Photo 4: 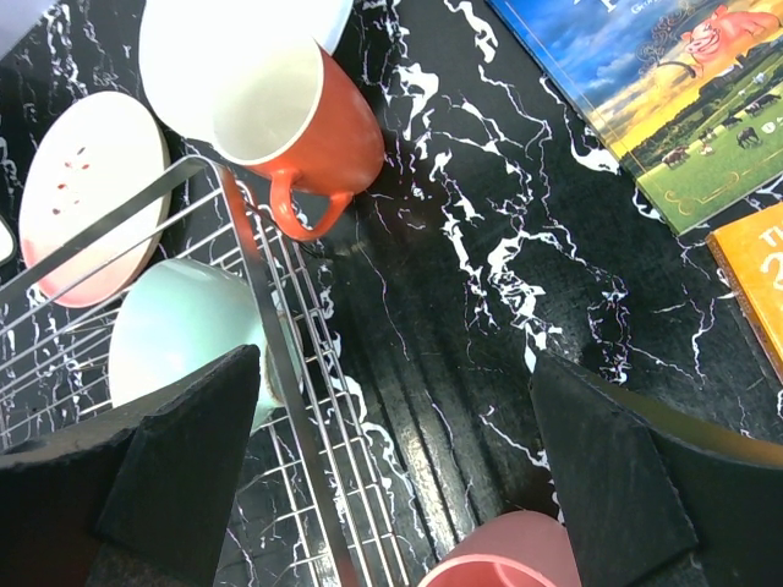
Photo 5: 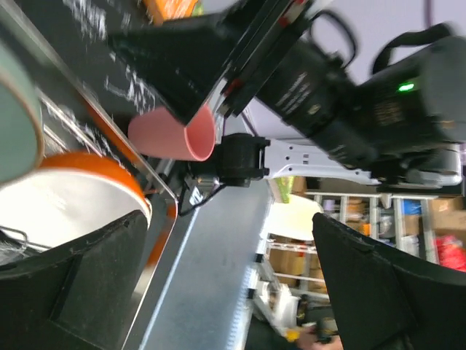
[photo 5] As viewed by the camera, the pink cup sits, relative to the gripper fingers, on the left.
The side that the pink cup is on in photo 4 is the right.
